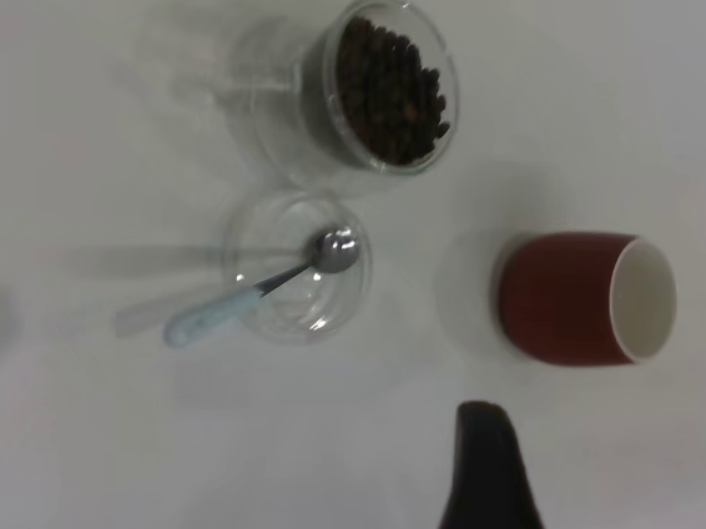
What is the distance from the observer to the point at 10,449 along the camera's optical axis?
13.00 inches

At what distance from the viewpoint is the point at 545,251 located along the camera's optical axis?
0.500 meters

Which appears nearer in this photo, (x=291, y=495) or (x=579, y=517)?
(x=291, y=495)

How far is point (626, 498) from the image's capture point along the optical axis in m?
0.611

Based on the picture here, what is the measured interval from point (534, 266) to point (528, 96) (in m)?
0.130

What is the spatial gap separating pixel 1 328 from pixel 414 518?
268 mm

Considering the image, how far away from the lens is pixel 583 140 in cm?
58.4

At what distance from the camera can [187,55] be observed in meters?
0.388

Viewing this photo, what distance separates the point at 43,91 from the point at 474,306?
0.290 metres

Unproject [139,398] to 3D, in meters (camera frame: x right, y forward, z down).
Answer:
(-0.102, 0.366, 0.064)

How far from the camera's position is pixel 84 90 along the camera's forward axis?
356mm

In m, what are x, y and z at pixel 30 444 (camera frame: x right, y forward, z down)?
(-0.140, 0.335, 0.079)

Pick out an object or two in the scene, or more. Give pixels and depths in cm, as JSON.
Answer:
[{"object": "cup lid", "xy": [294, 308], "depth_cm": 41.9}, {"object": "blue spoon", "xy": [250, 296], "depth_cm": 40.3}]

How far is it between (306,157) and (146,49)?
0.100 metres

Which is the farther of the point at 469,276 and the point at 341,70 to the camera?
the point at 469,276

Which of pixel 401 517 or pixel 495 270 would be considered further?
pixel 495 270

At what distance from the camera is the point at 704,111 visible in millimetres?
694

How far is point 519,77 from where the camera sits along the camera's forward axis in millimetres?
540
